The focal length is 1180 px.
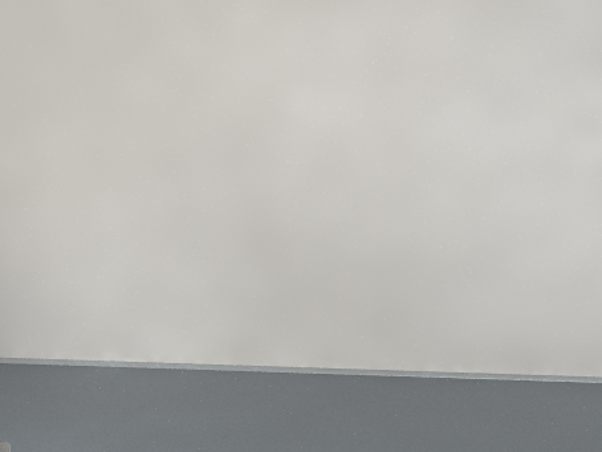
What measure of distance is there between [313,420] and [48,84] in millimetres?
2655

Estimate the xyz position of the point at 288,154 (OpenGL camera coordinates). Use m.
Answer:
(-0.08, 0.45, -7.39)

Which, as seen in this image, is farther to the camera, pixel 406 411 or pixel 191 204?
pixel 191 204

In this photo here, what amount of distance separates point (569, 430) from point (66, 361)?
322cm

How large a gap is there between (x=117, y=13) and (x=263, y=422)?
2640 mm

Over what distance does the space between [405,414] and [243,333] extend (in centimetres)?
128

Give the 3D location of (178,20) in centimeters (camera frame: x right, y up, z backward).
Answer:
(-75, 125, -725)

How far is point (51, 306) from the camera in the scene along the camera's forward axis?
759 centimetres

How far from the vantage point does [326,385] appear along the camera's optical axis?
740cm

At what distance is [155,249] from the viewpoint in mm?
7515

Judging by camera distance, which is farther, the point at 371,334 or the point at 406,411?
the point at 371,334

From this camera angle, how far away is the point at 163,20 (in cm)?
724

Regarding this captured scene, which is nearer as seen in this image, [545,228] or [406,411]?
[406,411]

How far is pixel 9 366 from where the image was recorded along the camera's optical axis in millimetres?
7579

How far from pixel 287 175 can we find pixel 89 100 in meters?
1.32

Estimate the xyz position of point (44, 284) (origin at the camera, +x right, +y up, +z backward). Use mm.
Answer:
(-1663, -378, -7568)

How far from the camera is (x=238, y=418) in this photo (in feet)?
22.2

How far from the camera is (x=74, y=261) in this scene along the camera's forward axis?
7.54 m

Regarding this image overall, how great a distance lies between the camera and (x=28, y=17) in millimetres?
7249

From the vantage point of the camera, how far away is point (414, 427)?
22.0 feet

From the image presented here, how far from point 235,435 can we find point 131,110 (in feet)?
7.16
